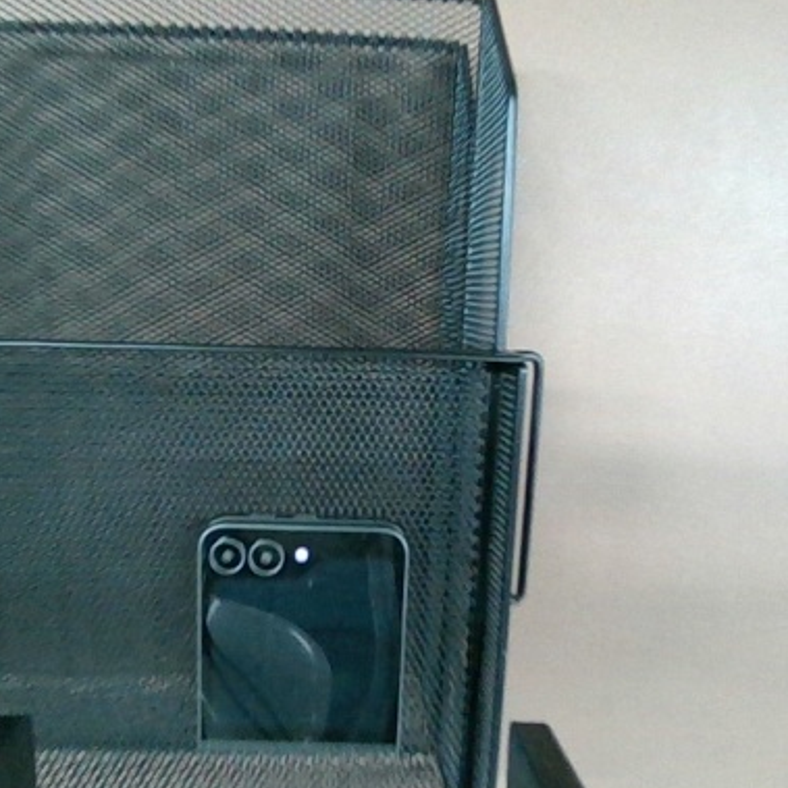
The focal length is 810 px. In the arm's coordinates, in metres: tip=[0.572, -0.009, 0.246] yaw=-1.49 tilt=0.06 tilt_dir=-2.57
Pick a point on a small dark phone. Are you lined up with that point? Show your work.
Small dark phone: pixel (300, 599)
Where the gripper would land: (287, 572)
Offset right in the image ≈ 0.004 m
Offset up in the image ≈ -0.010 m
Image right, in the arm's axes = (cos(yaw), sin(yaw)) = (cos(-1.49), sin(-1.49)) = (0.081, -0.997)
Image up, in the arm's axes = (-sin(yaw), cos(yaw)) = (0.997, 0.081)
Move = offset right * image right + offset up * image up = 0.004 * (0.081, -0.997) + (-0.010) * (0.997, 0.081) = (-0.010, -0.005) m
Target = tip + move = (0.572, -0.009) + (-0.010, -0.005) = (0.562, -0.014) m
Length of the move = sqrt((-0.010)^2 + (-0.005)^2) = 0.011 m
Lined up (within 0.02 m)? 0.011 < 0.02, so yes
